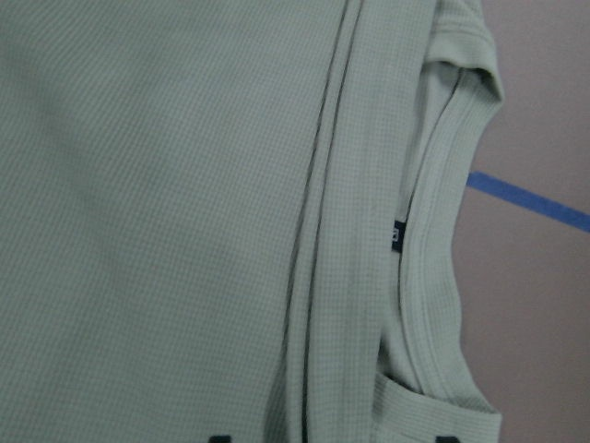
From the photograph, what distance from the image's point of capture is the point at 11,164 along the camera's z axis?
0.519 ft

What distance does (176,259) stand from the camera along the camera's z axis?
0.166m

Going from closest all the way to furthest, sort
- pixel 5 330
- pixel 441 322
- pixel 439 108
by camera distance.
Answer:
1. pixel 5 330
2. pixel 441 322
3. pixel 439 108

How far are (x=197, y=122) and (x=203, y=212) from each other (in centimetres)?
3.8

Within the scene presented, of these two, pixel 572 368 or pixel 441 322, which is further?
pixel 572 368

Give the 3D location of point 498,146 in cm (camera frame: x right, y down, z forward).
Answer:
(10.6, -3.9, 22.4)

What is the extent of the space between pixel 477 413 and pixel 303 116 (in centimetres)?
14.8

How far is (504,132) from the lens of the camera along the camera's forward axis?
22.7 cm

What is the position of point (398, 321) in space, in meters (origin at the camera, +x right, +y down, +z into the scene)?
(0.045, 0.045, 0.188)

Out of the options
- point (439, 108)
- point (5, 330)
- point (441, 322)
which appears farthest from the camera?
point (439, 108)

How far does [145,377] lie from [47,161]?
89mm

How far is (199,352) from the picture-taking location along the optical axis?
0.539 feet

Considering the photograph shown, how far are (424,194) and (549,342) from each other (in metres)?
0.099

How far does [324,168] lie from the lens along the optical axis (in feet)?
0.626

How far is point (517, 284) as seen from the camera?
0.699 feet

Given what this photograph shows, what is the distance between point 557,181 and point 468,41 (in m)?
0.089

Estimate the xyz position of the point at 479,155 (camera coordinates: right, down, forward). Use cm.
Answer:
(9.4, -3.3, 21.9)

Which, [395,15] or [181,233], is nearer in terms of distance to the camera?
[181,233]

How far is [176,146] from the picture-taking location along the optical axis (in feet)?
0.558

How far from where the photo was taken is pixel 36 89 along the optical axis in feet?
0.536

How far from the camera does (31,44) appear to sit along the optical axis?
0.165 metres

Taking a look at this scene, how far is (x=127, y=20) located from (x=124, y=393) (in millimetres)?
148

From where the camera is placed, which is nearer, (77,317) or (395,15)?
(77,317)
